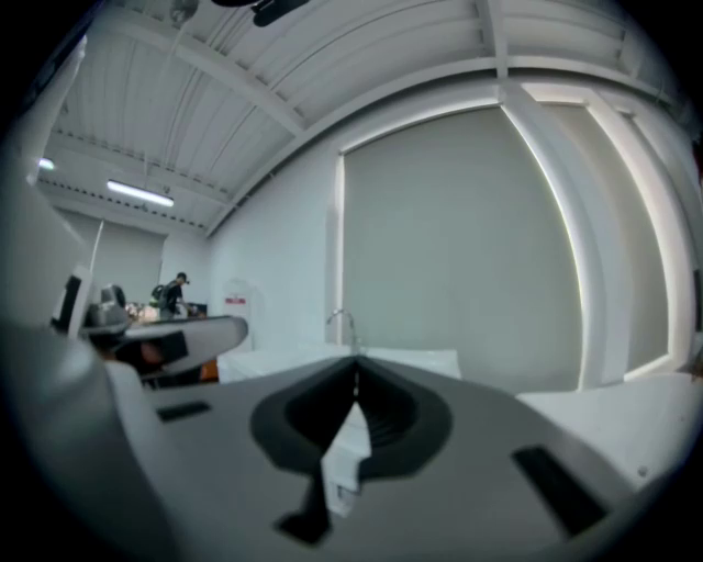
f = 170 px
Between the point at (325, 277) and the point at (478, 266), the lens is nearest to the point at (478, 266).
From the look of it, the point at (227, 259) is 2.29 meters from the camera.
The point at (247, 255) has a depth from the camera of 1.84 meters.
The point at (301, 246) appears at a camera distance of 1.29 meters.
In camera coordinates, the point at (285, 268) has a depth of 1.36 meters.
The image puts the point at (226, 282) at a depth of 1.47 meters.
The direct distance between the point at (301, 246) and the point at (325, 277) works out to 0.38 meters.
